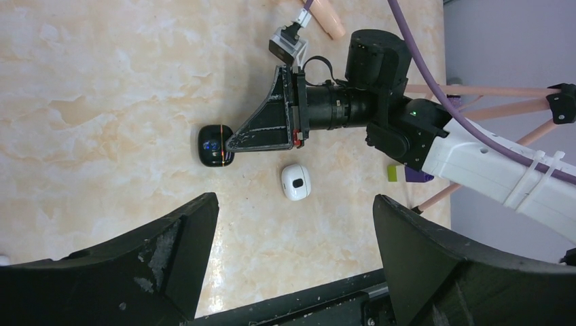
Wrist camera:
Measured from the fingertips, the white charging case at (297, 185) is 29 cm away.
